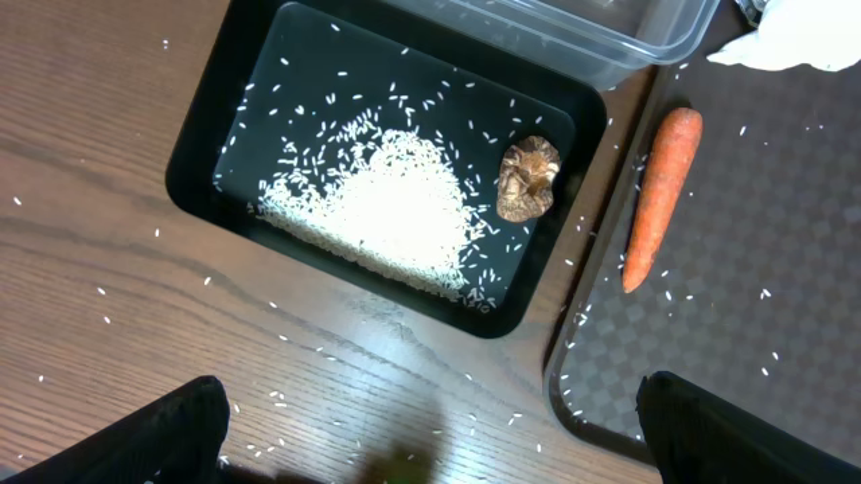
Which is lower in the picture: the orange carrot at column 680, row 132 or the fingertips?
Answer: In the picture, the fingertips appear lower than the orange carrot at column 680, row 132.
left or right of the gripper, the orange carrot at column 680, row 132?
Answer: Right!
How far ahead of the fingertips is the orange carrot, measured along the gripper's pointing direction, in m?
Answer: I'd say 0.234 meters.
